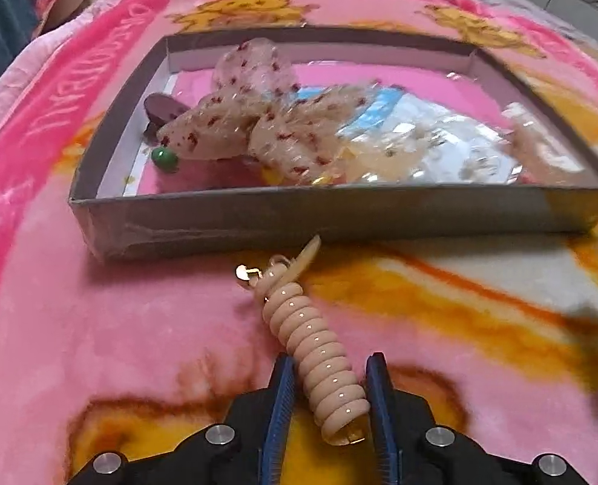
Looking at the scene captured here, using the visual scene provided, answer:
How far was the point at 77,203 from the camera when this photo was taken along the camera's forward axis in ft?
0.44

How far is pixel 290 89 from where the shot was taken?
0.18 m

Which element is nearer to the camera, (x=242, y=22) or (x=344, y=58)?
(x=344, y=58)

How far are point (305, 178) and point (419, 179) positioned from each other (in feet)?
0.20

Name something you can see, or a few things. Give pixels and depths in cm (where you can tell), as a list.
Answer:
- beige spiral hair tie (311, 351)
- grey tray (329, 221): 15.7 cm
- spotted bow (262, 118): 15.8 cm

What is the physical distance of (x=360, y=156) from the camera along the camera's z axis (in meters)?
0.18

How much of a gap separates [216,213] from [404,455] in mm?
111

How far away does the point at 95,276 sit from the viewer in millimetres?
159

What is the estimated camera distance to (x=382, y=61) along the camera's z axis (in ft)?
1.04

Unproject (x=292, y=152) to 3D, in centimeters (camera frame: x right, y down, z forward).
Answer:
(-0.3, -3.6, 14.7)

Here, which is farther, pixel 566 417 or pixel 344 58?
pixel 344 58

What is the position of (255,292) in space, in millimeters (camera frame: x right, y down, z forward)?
(-17, 19, 139)

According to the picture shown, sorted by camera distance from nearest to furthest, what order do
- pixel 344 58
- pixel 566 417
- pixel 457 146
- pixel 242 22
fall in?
pixel 566 417
pixel 457 146
pixel 344 58
pixel 242 22

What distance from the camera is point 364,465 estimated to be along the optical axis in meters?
0.11

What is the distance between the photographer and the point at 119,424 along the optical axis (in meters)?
0.11

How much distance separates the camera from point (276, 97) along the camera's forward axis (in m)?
0.17

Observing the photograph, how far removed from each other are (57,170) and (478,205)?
0.26 metres

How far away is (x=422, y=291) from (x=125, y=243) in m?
0.13
